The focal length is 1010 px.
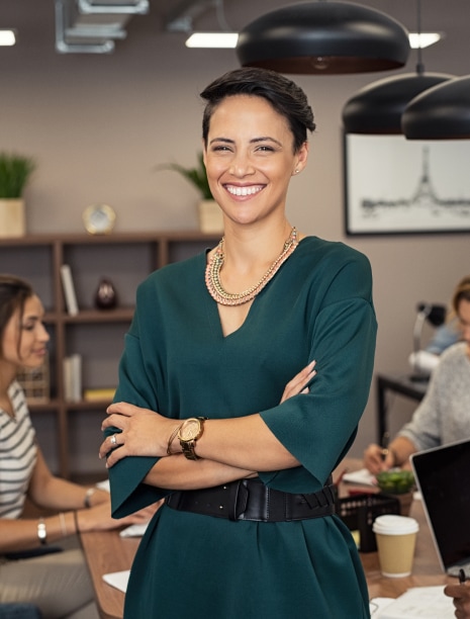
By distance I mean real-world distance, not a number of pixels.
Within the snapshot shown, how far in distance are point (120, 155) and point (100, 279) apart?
2.61 ft

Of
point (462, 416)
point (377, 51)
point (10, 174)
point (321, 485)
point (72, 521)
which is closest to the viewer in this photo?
point (321, 485)

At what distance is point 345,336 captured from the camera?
1534 millimetres

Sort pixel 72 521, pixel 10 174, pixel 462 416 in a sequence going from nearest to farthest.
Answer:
pixel 72 521 < pixel 462 416 < pixel 10 174

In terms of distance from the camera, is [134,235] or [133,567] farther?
[134,235]

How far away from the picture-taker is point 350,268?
1587 mm

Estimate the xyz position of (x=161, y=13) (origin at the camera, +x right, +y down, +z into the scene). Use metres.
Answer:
(-0.46, -1.86, 6.35)

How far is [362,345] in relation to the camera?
154 cm

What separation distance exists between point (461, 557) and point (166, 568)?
1.04 metres

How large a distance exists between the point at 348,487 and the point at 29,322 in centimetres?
121

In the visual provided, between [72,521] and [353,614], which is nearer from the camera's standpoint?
[353,614]

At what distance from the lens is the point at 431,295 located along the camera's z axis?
6.84 metres

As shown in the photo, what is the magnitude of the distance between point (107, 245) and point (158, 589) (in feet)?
16.1

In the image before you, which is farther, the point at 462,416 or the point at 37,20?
the point at 37,20

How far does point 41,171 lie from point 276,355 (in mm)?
4994

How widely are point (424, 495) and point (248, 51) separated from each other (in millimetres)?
1097

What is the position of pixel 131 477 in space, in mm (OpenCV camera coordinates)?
(-168, 275, 1647)

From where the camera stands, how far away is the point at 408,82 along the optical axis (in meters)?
2.95

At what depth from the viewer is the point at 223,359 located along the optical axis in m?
1.58

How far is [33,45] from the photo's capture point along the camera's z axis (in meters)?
6.25

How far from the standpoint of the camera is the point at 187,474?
159 centimetres

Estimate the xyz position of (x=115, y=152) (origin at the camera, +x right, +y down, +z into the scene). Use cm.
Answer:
(-75, -99, 638)

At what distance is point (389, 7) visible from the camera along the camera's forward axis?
659 centimetres
